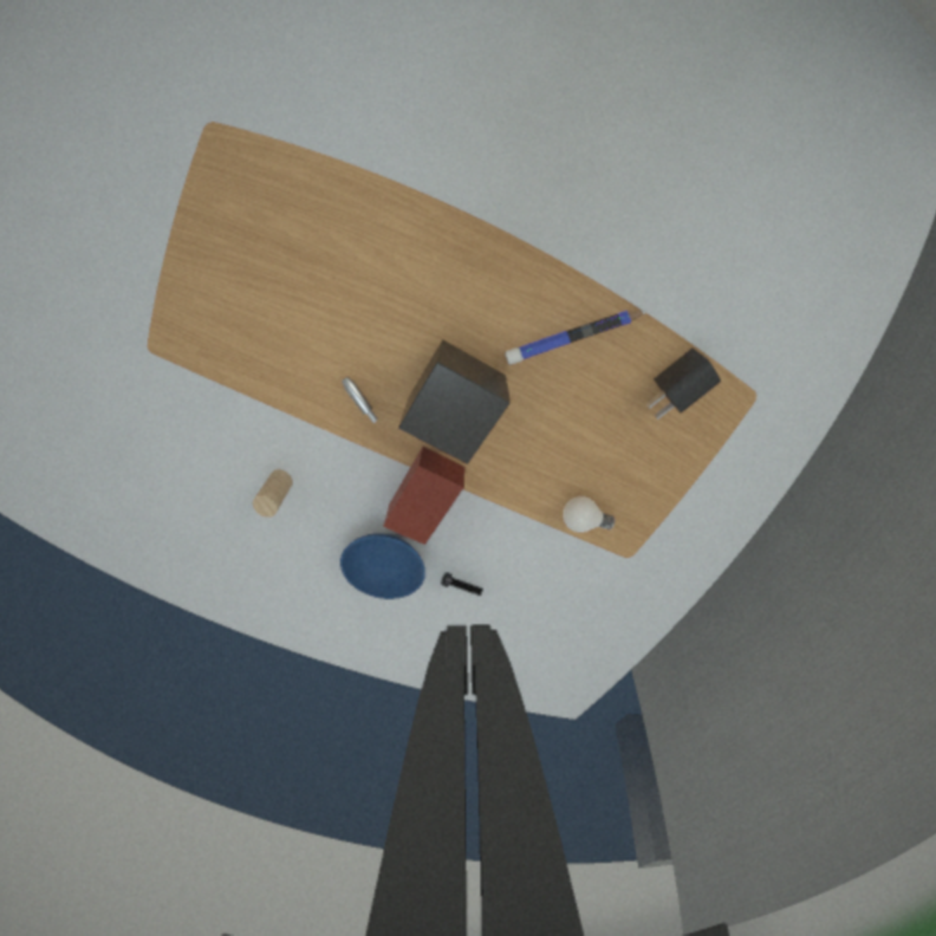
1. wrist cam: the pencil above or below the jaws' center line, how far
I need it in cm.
up by 3.0
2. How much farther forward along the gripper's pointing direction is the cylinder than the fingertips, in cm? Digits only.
23.8
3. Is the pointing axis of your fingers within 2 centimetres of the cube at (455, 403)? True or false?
true
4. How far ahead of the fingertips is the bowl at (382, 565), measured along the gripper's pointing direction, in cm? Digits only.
27.0
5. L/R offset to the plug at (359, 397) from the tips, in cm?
left by 8.0
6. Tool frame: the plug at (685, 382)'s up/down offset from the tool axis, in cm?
up by 0.7
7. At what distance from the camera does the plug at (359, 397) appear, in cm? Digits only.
36.6
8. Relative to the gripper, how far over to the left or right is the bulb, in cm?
right by 10.9
